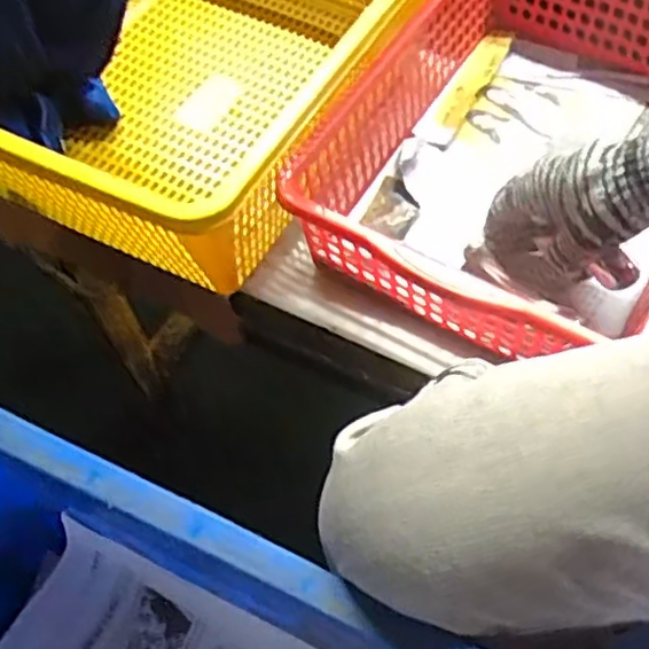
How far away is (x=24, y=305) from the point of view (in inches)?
44.96

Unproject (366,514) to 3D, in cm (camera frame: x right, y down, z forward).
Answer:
(1.8, 7.8, 29.4)

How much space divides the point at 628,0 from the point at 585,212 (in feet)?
0.92

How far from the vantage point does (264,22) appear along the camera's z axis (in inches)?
27.47

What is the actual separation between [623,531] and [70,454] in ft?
0.81

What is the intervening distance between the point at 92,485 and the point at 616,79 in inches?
21.93

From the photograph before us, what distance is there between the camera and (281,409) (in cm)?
115.9

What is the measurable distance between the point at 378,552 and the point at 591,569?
0.09 m

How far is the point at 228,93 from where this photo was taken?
0.65 meters

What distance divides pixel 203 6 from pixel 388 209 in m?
0.28

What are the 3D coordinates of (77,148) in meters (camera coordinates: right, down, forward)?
(-0.186, -0.133, 0.623)

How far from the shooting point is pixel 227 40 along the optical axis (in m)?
0.69

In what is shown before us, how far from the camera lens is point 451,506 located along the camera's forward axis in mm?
282

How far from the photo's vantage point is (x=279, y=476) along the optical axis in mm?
1178

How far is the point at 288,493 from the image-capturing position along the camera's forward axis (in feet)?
3.88

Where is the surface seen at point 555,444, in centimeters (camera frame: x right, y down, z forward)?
(9.6, 5.0, 29.2)

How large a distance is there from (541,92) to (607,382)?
41.2 centimetres

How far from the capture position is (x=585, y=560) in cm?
28.6
